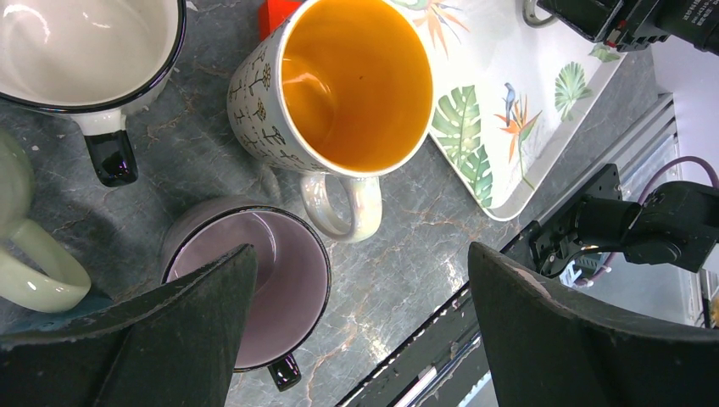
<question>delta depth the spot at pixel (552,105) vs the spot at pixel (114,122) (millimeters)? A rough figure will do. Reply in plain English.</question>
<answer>The offset in depth of the spot at pixel (552,105) relative to the spot at pixel (114,122) is 274 millimeters.</answer>
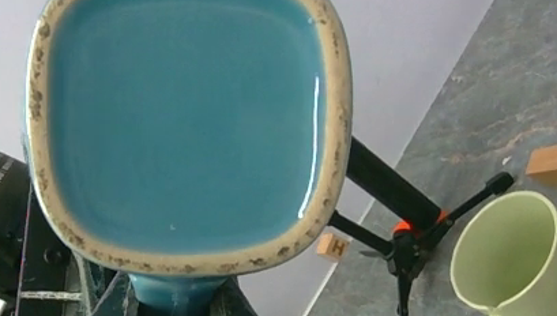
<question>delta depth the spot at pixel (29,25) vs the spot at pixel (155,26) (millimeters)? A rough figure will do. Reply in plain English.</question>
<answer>The offset in depth of the spot at pixel (29,25) relative to the spot at pixel (155,26) is 606 millimeters.</answer>
